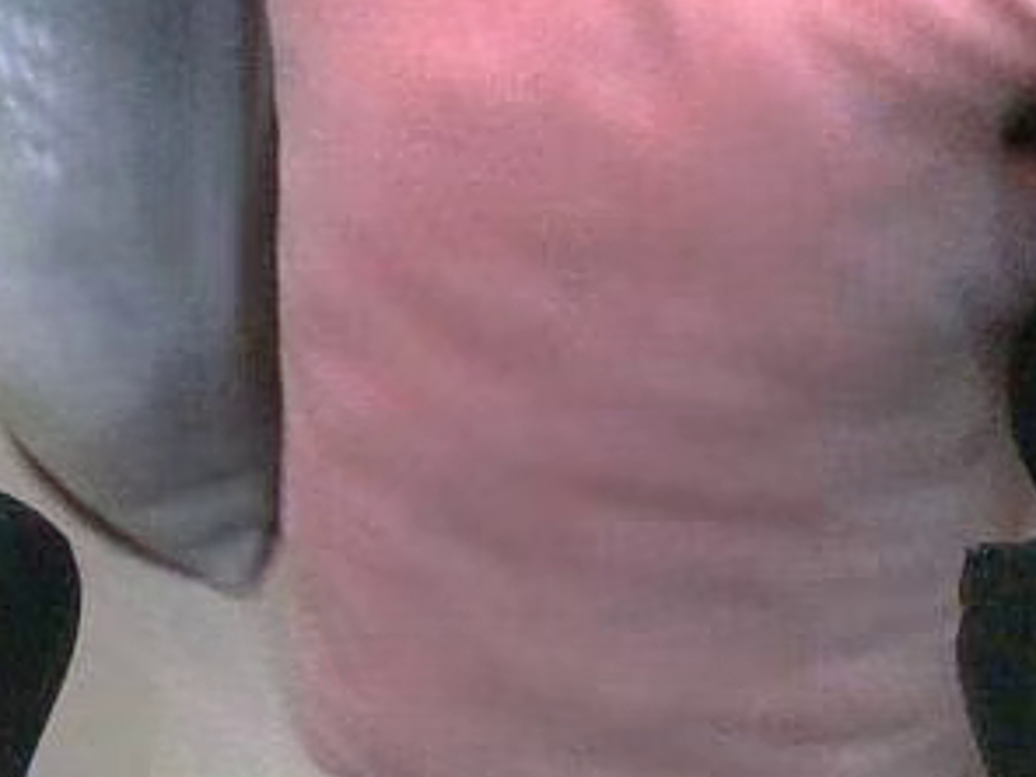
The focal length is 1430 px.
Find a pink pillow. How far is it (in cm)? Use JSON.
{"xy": [666, 246], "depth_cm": 36.5}
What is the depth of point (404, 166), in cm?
40.0
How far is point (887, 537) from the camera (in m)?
0.40
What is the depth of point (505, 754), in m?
0.52
